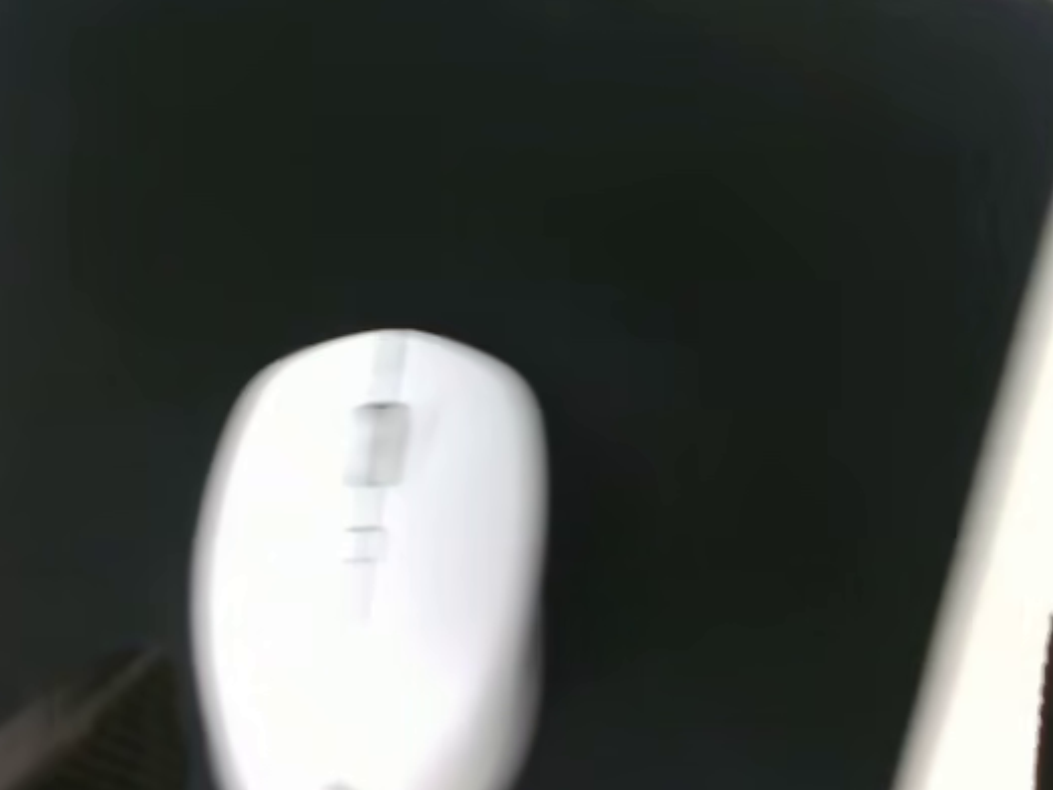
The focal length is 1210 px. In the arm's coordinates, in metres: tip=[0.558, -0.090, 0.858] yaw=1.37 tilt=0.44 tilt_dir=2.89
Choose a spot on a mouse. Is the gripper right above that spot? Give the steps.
Mouse: pixel (365, 573)
Where the gripper would land: (575, 564)
Gap right in the image ≈ -0.040 m
Gap up in the image ≈ 0.001 m
Image right, in the arm's axes = (cos(yaw), sin(yaw)) = (cos(1.37), sin(1.37)) = (0.199, 0.980)
Image up, in the arm's axes = (-sin(yaw), cos(yaw)) = (-0.980, 0.199)
Move = gap right * image right + gap up * image up = -0.040 * (0.199, 0.980) + 0.001 * (-0.980, 0.199) = (-0.009, -0.039) m
Target = tip + move = (0.558, -0.090) + (-0.009, -0.039) = (0.549, -0.129) m
Length of the move = sqrt((-0.009)^2 + (-0.039)^2) = 0.040 m
Lined up (within 0.02 m)? 0.040 >= 0.02, so no
